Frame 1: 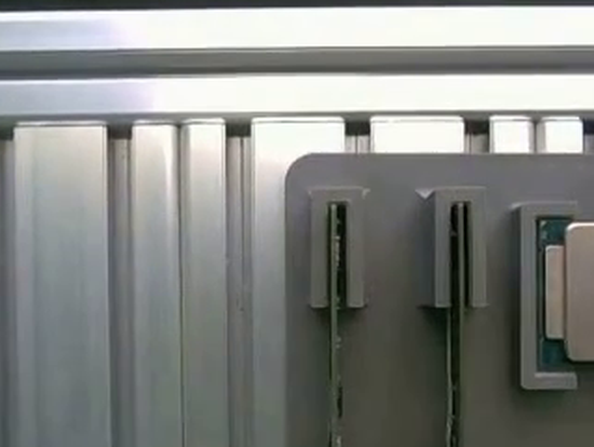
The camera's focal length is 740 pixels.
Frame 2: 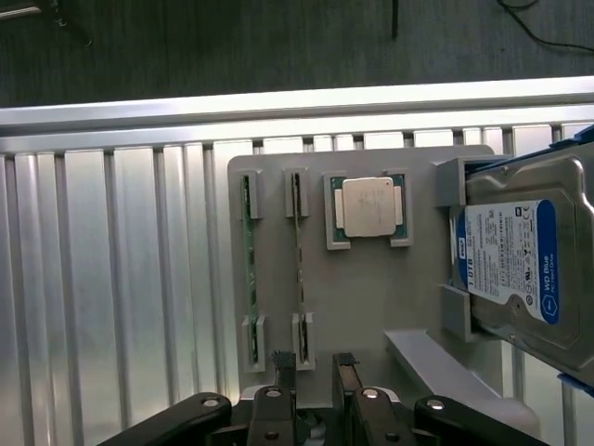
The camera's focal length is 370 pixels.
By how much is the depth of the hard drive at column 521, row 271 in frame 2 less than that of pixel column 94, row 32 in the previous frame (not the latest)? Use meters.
0.063 m
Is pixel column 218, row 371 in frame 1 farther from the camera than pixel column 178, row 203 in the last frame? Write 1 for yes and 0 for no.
0
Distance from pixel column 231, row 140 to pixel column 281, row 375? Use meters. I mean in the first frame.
0.081 m
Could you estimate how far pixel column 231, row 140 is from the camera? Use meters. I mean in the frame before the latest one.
0.254 m
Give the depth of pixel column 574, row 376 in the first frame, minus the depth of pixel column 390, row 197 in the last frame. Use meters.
-0.049 m
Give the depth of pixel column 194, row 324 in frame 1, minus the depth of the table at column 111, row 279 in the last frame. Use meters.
-0.045 m
